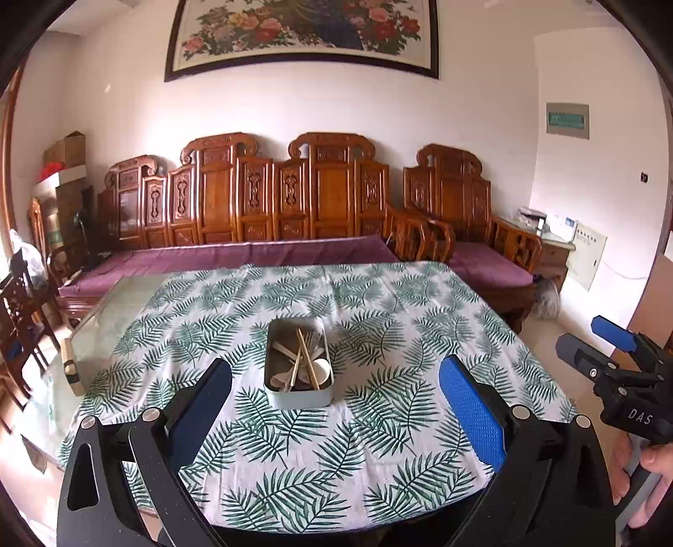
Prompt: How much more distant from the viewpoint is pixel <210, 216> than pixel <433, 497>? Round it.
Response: 115 cm

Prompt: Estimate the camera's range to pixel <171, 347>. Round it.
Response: 52 cm

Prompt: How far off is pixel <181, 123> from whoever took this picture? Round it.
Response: 119 cm

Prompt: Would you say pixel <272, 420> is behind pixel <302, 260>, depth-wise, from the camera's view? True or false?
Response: false

